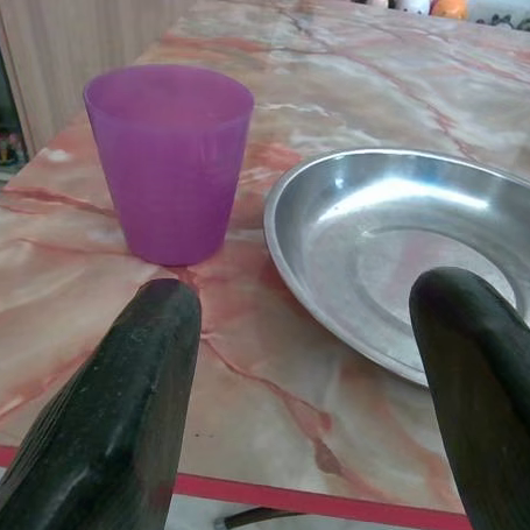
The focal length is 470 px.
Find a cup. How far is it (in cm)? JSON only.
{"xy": [169, 160], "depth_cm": 19.7}
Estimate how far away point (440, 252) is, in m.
0.276
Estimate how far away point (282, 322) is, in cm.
22.7
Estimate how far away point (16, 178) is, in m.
0.294
